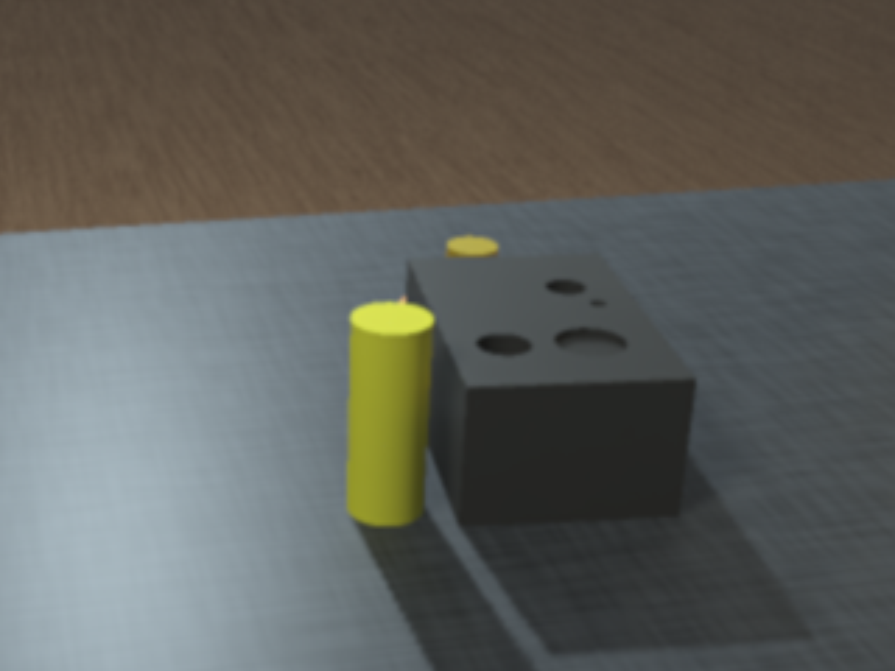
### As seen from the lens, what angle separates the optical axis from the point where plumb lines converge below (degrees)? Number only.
67

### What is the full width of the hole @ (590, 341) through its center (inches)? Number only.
1

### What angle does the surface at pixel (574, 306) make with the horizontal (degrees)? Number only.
6

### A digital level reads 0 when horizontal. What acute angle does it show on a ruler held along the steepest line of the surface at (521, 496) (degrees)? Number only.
90

